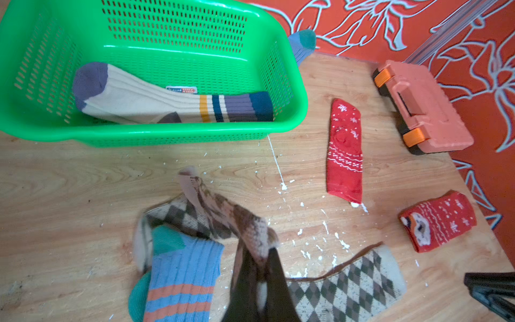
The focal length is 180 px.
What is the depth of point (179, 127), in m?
0.21
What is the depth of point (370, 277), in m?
0.30
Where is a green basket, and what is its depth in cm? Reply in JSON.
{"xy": [217, 46], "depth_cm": 38.0}
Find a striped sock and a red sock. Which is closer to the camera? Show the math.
Striped sock: at (185, 274), depth ≈ 21.6 cm
Red sock: at (344, 152), depth ≈ 39.3 cm
Depths: 21.6 < 39.3
Closer: striped sock
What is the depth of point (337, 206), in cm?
34.1
